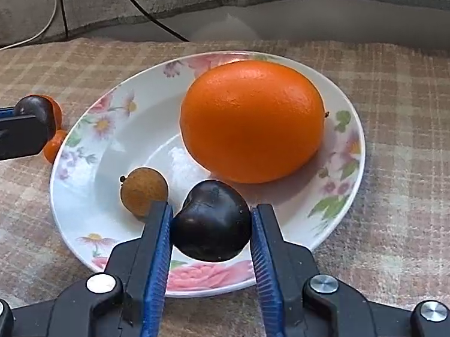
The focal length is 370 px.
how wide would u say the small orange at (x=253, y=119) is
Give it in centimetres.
About 7.5 cm across.
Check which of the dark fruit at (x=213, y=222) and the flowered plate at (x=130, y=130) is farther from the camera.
I think the flowered plate.
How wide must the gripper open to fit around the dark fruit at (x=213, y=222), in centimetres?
About 2.4 cm across.
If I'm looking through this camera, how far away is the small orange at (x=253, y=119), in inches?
6.8 in or so.
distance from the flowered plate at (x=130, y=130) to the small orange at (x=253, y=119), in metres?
Around 0.107 m.
